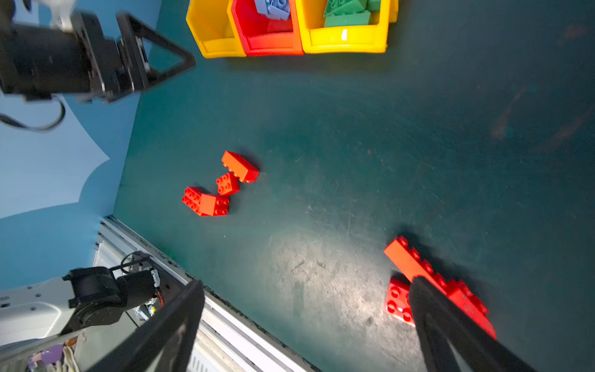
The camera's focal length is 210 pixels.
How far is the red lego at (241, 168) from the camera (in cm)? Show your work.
Real size ~ 7.0 cm
Opposite edges: (224, 154), (255, 180)
Size in pixels = sqrt((255 - 224)**2 + (180 - 154)**2) = 40 px
Distance from the camera = focal length * real size / size in pixels = 210 * 7.0 / 40 = 36.8 cm
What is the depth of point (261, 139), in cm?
37.0
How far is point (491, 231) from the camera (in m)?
0.219
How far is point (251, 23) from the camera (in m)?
0.356
